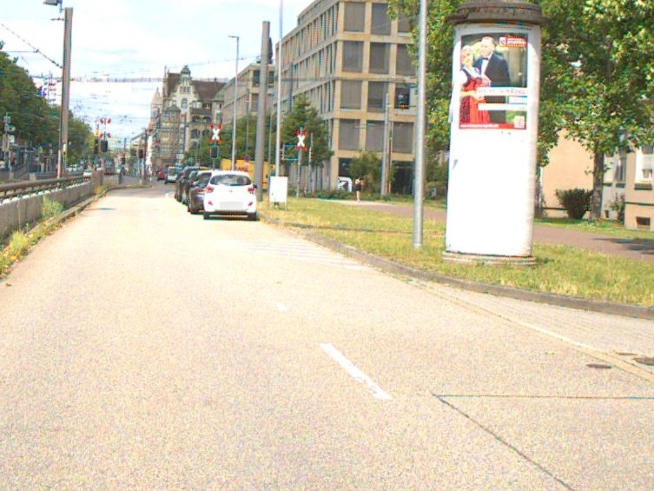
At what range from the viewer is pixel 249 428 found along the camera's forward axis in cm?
883

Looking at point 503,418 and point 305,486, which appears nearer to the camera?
point 305,486

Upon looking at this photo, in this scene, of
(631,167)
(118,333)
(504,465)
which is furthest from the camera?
(631,167)

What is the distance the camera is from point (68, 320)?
14.7m

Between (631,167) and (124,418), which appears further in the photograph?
(631,167)

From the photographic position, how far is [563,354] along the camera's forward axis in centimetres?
1321

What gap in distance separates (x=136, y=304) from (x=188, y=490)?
970 cm

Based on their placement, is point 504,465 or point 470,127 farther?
point 470,127

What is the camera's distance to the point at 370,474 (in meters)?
7.69

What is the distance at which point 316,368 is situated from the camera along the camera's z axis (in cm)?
1155

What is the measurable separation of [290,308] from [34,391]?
6.71 metres

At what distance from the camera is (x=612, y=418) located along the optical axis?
9704 millimetres

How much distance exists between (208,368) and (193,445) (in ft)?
10.2

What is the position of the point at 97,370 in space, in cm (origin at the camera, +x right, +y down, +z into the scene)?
(-182, 95, 1107)

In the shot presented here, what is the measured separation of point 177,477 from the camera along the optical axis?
738cm

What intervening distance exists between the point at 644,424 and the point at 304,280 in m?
11.7

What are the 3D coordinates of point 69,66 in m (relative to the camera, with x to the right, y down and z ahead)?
(-9.12, -6.02, 48.82)

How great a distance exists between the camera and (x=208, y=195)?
1737 inches

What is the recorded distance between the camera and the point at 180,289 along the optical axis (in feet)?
61.5

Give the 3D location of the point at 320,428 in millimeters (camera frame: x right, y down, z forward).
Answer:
(-46, 1096, 8937)

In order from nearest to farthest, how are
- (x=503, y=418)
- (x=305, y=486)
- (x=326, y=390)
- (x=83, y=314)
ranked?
(x=305, y=486) < (x=503, y=418) < (x=326, y=390) < (x=83, y=314)

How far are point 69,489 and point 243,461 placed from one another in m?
1.22

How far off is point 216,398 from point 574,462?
9.12 feet
